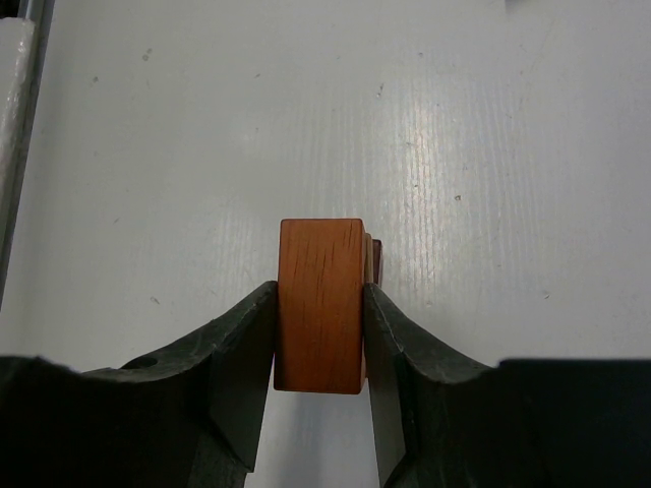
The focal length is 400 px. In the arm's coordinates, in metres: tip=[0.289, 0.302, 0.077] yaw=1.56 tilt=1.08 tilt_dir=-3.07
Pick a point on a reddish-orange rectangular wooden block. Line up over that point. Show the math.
Reddish-orange rectangular wooden block: at (321, 251)
Going straight down, the gripper lands at: (318, 292)
Offset right in the image ≈ 0.004 m
Offset up in the image ≈ 0.014 m
Image right, in the arm's axes = (cos(yaw), sin(yaw)) = (cos(1.56), sin(1.56)) = (0.011, 1.000)
Image up, in the arm's axes = (-sin(yaw), cos(yaw)) = (-1.000, 0.011)
Move = offset right × image right + offset up × image up = 0.004 × (0.011, 1.000) + 0.014 × (-1.000, 0.011) = (-0.014, 0.004) m
Target = tip + move = (0.289, 0.302) + (-0.014, 0.004) = (0.275, 0.306) m
Length of the move = √((-0.014)² + 0.004²) = 0.015 m
Already lined up (within 0.02 m)? 0.015 < 0.02, so yes
